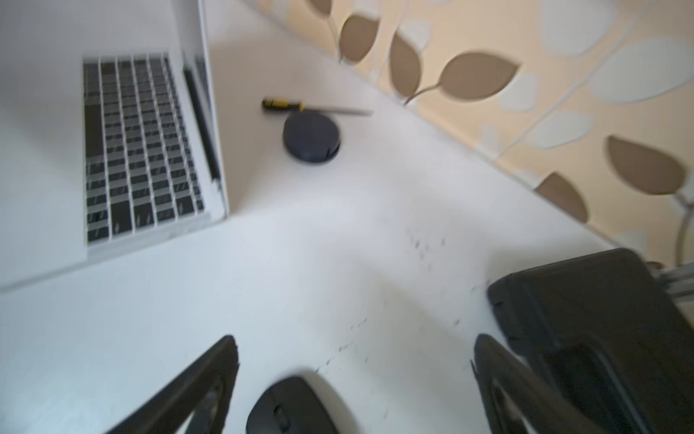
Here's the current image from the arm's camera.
Please estimate the fingertips' distance from the black mouse at (x=297, y=405). Answer in cm. Leave out the unit. 15.6
